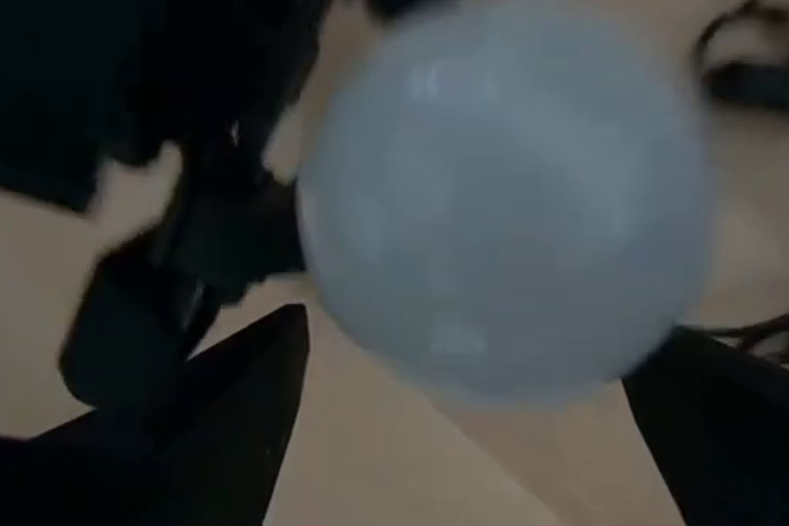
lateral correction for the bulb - right: 2 millimeters
